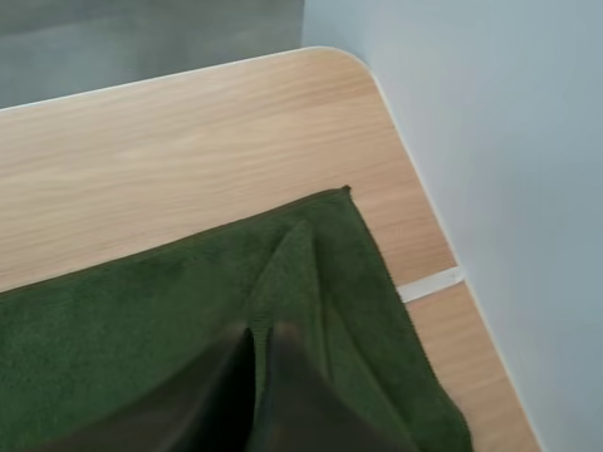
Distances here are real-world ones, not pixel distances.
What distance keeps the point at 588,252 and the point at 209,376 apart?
19.9cm

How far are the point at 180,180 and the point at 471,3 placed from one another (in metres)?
0.223

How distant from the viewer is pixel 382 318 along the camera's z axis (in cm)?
32.6

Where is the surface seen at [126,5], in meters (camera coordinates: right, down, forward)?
(-0.468, -0.591, 1.294)

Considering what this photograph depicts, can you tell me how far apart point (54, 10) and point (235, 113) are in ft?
3.876

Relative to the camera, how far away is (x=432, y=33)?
0.291 metres

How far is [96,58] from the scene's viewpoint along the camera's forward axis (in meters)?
1.233

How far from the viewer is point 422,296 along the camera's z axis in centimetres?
33.6

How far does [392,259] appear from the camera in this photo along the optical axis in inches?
13.56

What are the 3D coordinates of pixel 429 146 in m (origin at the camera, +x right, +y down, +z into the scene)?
(0.091, -0.057, 0.341)

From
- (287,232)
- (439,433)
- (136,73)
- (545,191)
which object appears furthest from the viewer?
(136,73)

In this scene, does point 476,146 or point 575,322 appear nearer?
point 575,322

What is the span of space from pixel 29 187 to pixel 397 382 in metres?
0.284

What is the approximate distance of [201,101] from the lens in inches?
14.94

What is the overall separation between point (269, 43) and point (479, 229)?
3.607 ft

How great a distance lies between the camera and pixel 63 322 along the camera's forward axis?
31.3 centimetres

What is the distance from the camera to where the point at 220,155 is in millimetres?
364

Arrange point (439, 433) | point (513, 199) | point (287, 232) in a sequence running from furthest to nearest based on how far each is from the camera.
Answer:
point (287, 232), point (439, 433), point (513, 199)

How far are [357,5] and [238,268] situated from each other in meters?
0.234

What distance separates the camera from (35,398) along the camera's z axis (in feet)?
0.970

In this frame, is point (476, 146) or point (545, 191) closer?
point (545, 191)

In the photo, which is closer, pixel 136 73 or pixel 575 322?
pixel 575 322

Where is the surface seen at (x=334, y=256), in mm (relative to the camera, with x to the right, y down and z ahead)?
(23, 21, 339)
